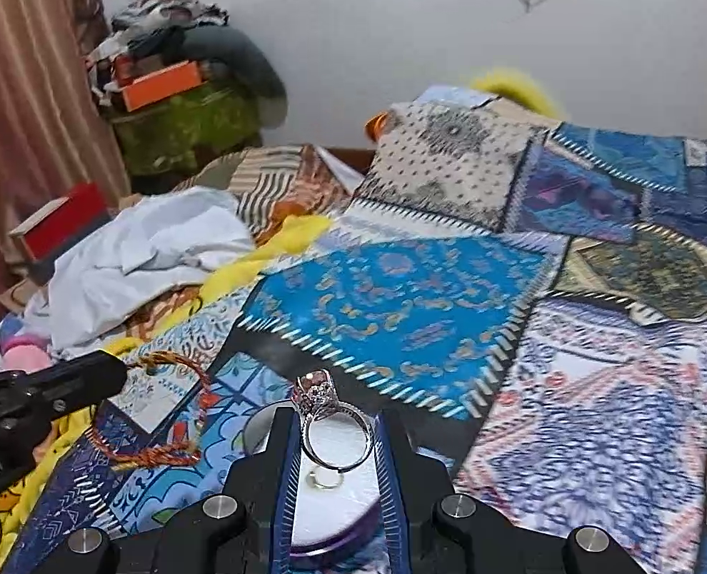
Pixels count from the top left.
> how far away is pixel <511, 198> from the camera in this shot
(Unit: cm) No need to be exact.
approximately 59 centimetres
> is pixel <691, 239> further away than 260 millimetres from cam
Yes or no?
yes
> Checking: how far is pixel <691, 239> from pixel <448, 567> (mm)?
approximately 542 millimetres
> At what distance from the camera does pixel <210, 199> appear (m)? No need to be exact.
approximately 0.99 metres
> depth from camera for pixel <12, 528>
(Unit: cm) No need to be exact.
approximately 37 centimetres
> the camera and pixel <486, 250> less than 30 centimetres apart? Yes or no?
no
